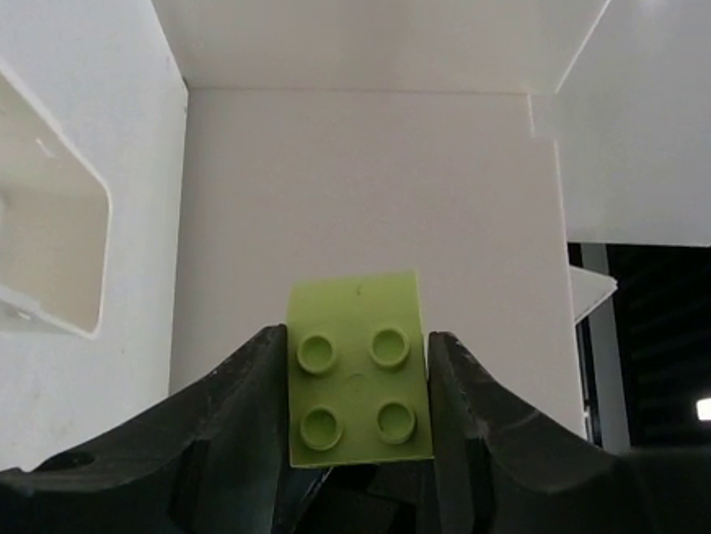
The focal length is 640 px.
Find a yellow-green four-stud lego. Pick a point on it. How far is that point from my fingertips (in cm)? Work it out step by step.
Where the fingertips would meet: pixel (367, 341), depth ≈ 14.9 cm
Yellow-green four-stud lego: pixel (357, 391), depth ≈ 14.2 cm
Forward = object depth - fingertip depth = 14.2 - 14.9 = -0.7 cm
Right of the fingertips ≈ -0.2 cm
Down from the fingertips ≈ 1.0 cm
Total distance = √(forward² + right² + down²) = √((-0.7)² + (-0.2)² + 1.0²) = 1.2 cm
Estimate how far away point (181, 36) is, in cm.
80.1
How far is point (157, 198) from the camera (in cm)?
72.0
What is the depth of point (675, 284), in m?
3.50
